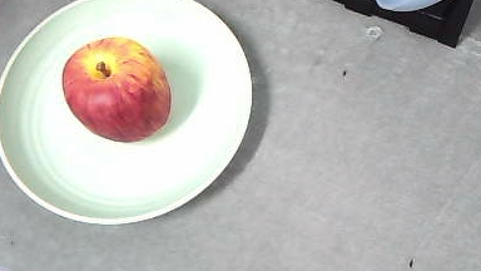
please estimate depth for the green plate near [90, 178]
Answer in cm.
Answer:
Roughly 43.4 centimetres.
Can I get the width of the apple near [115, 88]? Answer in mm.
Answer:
Something like 69 millimetres.
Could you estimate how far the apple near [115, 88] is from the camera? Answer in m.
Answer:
0.387 metres or so.
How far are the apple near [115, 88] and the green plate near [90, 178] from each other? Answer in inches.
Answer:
I get 3.3 inches.
